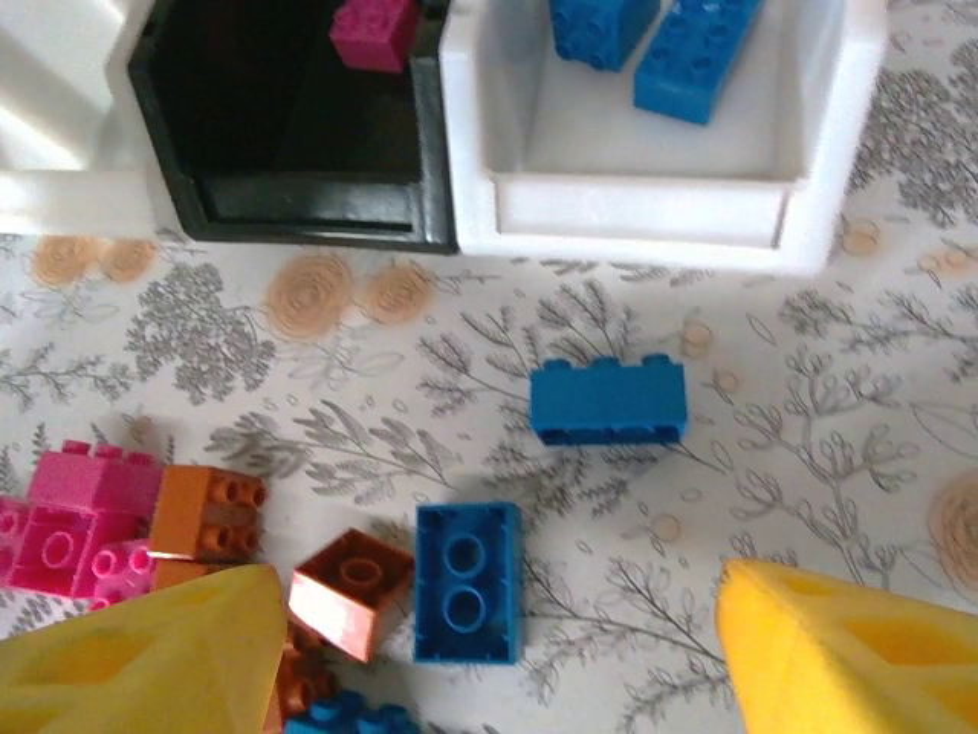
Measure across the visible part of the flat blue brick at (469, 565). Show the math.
True size ≈ 4.7 cm
Edges: (469, 503), (469, 662)
Size in the image = 662 − 503 = 159 px
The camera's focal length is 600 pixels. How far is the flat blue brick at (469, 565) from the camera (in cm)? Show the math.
Depth = focal length × true size / size in the image = 600 × 4.7 / 159 = 17.7 cm
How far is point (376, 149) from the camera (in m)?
0.271
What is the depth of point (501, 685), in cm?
19.4
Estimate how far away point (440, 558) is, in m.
0.193
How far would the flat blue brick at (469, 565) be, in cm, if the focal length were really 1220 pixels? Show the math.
Depth = focal length × true size / size in the image = 1220 × 4.7 / 159 = 36.1 cm
